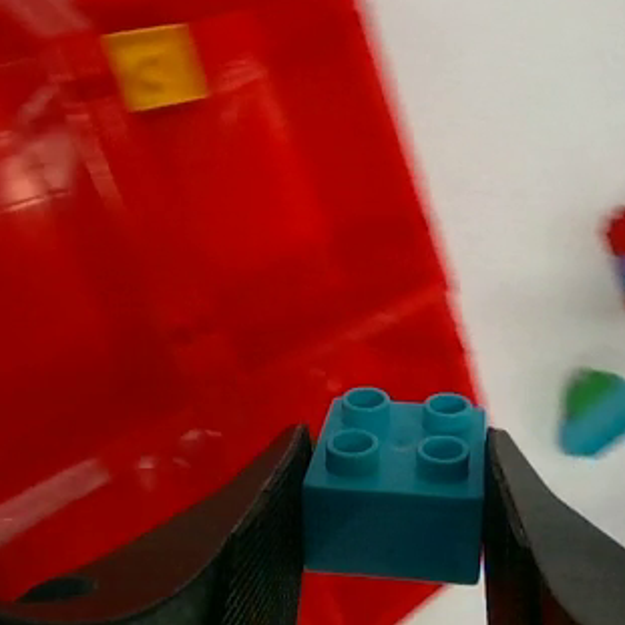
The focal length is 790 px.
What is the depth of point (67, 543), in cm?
33.3
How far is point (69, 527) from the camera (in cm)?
33.2
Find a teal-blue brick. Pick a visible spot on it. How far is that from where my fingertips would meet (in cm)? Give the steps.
Where the fingertips would meet: at (395, 438), depth ≈ 14.9 cm
Teal-blue brick: at (396, 483), depth ≈ 13.1 cm
Forward = object depth - fingertip depth = 13.1 - 14.9 = -1.8 cm
Right of the fingertips ≈ 0.1 cm
Down from the fingertips ≈ 0.5 cm
Distance = √(forward² + right² + down²) = √((-1.8)² + 0.1² + 0.5²) = 1.9 cm
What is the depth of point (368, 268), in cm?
39.8
